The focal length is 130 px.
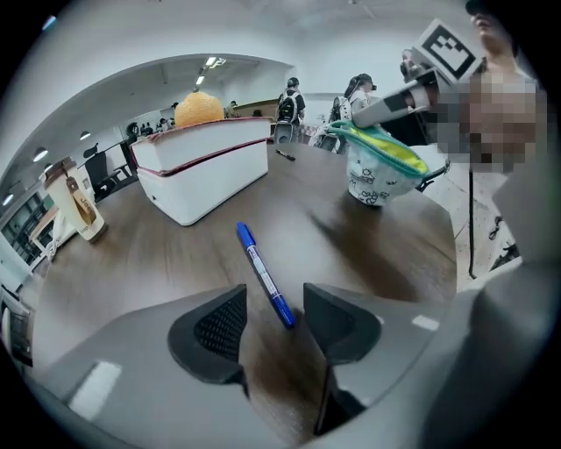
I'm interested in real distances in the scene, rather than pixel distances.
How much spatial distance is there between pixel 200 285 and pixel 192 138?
18.9cm

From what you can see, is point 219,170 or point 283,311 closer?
point 283,311

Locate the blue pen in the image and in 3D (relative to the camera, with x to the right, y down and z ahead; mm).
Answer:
(262, 270), at (-15, 51, 135)

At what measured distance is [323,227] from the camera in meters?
0.20

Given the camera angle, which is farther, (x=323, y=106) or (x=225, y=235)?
(x=323, y=106)

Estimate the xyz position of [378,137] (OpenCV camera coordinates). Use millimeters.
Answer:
(135, -114, 132)

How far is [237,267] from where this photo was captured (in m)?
0.15

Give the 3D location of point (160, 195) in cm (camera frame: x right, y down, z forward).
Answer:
(-18.9, -4.4, 17.2)

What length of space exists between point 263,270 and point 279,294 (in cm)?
3.0

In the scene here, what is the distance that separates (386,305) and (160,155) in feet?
0.79

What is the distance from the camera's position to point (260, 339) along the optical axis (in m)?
0.09

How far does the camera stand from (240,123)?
8.05 inches

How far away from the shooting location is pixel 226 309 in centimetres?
6.6

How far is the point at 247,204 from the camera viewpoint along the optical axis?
23.9 cm

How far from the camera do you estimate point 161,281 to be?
0.12 metres

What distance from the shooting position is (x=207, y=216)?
21.5 cm

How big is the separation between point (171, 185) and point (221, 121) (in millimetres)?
125

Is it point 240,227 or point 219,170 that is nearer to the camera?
point 240,227
